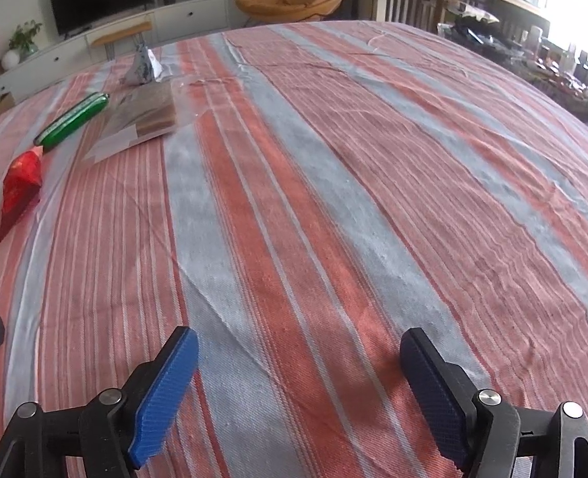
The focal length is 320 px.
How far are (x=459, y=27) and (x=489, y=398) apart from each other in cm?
86.6

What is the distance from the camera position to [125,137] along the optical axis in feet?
0.636

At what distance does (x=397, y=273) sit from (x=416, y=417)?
65 millimetres

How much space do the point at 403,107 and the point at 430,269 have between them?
17.1cm

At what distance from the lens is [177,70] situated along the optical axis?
12.91 inches

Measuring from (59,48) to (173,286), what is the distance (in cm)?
285.3

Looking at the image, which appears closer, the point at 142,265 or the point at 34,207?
the point at 142,265

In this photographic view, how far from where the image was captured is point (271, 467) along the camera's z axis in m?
0.087

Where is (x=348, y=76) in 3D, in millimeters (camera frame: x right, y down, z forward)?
(56, -168, 295)

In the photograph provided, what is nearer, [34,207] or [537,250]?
[537,250]

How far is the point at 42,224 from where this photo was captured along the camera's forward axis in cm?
16.6

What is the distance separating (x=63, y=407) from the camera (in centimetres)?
9.4

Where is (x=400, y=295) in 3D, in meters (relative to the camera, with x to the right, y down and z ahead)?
(0.046, 0.024, 0.130)

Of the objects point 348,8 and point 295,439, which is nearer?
point 295,439

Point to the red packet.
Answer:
(20,188)

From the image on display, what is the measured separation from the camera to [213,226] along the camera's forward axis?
15.9 cm

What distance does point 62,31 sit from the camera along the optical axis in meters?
1.684

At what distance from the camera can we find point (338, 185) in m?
0.178
